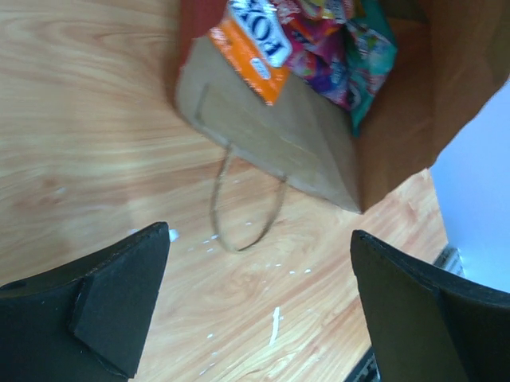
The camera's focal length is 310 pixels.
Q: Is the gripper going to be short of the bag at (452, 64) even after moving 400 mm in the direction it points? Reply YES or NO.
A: NO
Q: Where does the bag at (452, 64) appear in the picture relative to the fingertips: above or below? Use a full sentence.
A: In the picture, the bag at (452, 64) is above the fingertips.
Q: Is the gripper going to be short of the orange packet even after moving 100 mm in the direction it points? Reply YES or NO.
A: YES
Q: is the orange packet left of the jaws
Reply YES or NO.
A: YES
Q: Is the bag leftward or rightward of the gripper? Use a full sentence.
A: To reach the bag, the hand has to go right.
